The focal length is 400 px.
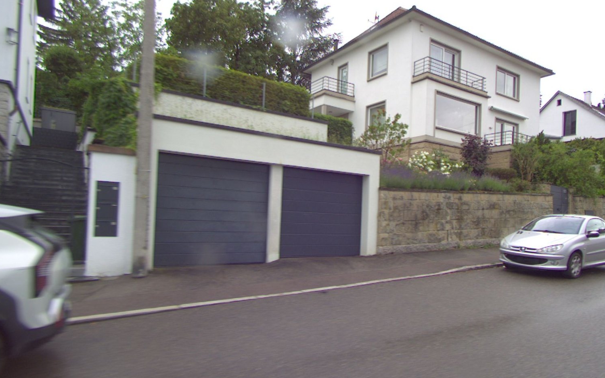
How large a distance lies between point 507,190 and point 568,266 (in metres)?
6.72

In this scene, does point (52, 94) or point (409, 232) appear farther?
point (52, 94)

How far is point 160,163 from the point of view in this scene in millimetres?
8672

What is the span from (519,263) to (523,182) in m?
8.28

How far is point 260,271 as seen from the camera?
26.9ft

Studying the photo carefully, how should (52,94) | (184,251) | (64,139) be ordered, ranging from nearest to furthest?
(184,251)
(64,139)
(52,94)

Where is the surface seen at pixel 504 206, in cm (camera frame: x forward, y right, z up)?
(1458, 760, -64)

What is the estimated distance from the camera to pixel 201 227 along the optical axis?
9158 millimetres

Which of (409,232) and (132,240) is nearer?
(132,240)

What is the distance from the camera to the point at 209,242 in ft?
30.2

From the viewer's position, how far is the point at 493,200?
14269 mm

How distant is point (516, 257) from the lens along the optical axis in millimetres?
8969

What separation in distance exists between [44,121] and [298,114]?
62.0 feet

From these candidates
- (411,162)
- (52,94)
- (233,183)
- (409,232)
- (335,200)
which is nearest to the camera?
(233,183)

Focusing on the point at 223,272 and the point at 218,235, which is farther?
the point at 218,235

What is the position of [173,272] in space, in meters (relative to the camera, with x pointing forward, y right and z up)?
(7.93, -2.54, -1.59)

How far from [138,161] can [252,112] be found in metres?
5.41

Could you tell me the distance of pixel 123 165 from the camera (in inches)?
316

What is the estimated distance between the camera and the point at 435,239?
41.1 feet

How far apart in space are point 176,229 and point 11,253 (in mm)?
5436

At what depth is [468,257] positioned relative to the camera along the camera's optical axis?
10267 mm

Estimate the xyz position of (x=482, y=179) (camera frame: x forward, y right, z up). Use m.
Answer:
(14.46, 6.66, 0.33)

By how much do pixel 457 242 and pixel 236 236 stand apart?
7.62m
